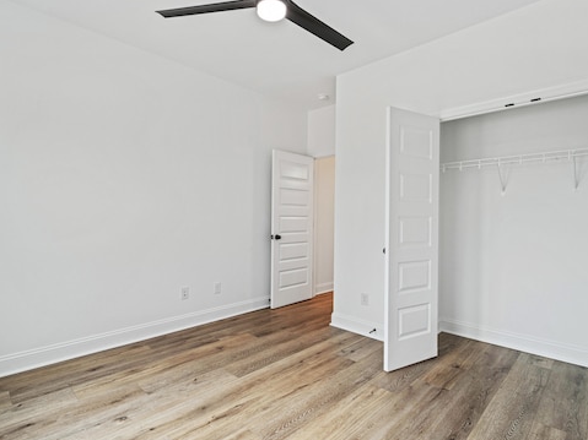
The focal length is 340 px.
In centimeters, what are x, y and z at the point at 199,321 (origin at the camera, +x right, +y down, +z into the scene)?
(-107, 114, 387)

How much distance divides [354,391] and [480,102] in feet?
8.39

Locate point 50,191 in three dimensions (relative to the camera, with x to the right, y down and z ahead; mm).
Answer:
(-2032, -238, 2795)

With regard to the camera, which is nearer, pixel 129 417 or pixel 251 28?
pixel 129 417

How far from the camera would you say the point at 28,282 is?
2700mm

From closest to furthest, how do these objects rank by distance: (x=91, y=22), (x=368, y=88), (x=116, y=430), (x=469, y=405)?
(x=116, y=430) < (x=469, y=405) < (x=91, y=22) < (x=368, y=88)

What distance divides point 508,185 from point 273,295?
116 inches

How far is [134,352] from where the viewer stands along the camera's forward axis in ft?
10.2

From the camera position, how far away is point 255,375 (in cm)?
272

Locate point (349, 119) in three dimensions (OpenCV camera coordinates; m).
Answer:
(0.61, -1.13, 3.84)

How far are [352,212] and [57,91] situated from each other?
300 cm

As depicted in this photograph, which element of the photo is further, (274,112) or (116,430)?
(274,112)

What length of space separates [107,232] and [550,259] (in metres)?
4.01

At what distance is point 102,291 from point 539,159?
13.6 feet

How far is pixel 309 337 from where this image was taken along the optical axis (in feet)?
11.7

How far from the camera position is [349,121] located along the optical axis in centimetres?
384

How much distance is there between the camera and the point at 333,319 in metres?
3.95

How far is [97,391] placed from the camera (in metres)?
2.43

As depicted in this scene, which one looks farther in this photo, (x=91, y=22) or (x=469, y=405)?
(x=91, y=22)

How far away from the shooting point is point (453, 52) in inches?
121

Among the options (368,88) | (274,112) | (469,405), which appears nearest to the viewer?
(469,405)

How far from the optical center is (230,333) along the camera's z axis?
3609 millimetres

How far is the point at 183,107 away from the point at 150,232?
1.40 m
